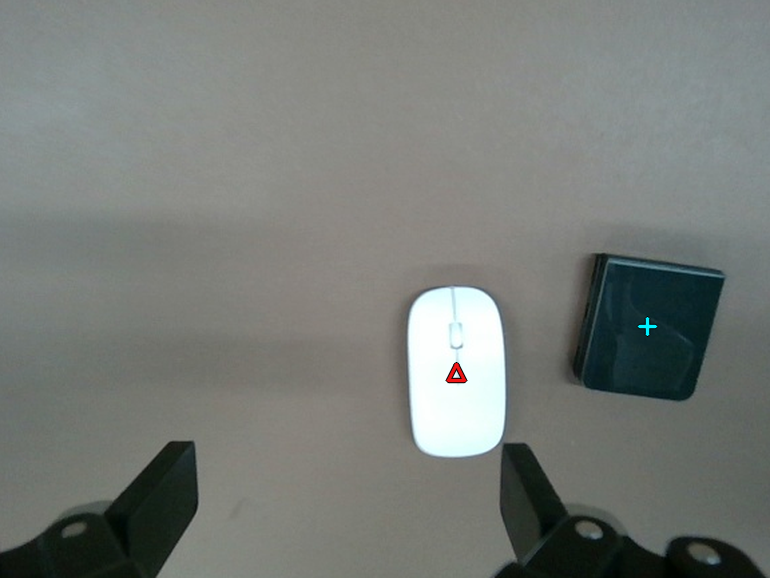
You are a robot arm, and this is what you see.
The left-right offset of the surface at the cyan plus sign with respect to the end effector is 0.174 m right.
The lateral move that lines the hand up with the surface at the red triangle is 0.056 m right.
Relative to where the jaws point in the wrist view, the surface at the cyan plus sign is 0.017 m up.
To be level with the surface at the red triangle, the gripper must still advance 0.149 m.
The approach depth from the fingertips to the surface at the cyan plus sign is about 0.155 m.
